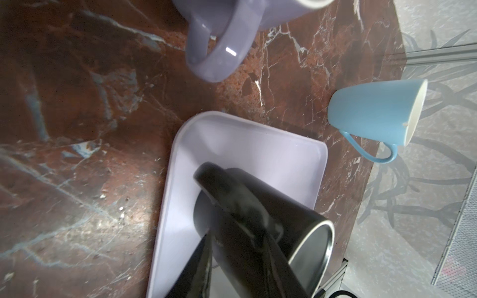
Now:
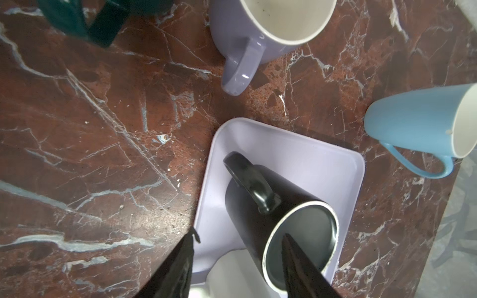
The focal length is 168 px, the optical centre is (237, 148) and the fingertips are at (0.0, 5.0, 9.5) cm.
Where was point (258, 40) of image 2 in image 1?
out of view
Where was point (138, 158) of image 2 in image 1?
[34, 189]
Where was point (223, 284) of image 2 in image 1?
out of view
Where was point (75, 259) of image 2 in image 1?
out of view
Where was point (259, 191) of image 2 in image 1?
[255, 221]
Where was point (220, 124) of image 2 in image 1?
[183, 120]
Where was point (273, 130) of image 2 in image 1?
[251, 126]
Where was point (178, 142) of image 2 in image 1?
[115, 151]
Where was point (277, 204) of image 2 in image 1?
[281, 234]
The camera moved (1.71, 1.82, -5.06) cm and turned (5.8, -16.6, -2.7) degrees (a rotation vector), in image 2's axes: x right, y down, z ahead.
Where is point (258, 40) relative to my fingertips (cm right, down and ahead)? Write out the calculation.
Same point in image 1: out of view, so can't triangulate
Depth: about 11.7 cm
Right of the camera: about 1.5 cm
Down from the camera: about -7.1 cm
From the fingertips = (right, down, depth) - fingertips = (1.5, -7.1, 11.7) - (0.0, 5.0, 9.5) = (1.5, -12.1, 2.2) cm
Would the fingertips close on that exact spot? no
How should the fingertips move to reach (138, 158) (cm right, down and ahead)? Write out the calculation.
Same point in image 1: (34, 189)
Lens distortion: small
Corrected for the turn = (34, 189) rotated by (-5.8, 16.6, 2.7) degrees = (120, 189)
Parallax in y = 189 - 158 = 31 px
Pixels from centre = 189 - 148 = 41 px
Depth = (focal length * move down - pixels from centre * move ahead) / parallax = (168 * 1.82 - 41 * (-5.06)) / 31 = (305.76 - (-207.46)) / 31 = 513.22 / 31 = 16.6 cm
Right of the camera = (x - centre x) * depth / focal length = (138 - 237) * 16.6 / 168 = -9.8 cm
Down from the camera = (y - centre y) * depth / focal length = (158 - 148) * 16.6 / 168 = 1.0 cm
From the fingertips = (right, down, depth) - fingertips = (-9.8, 1.0, 16.6) - (0.0, 5.0, 9.5) = (-9.8, -4.0, 7.1) cm
Would the fingertips close on that exact spot? no
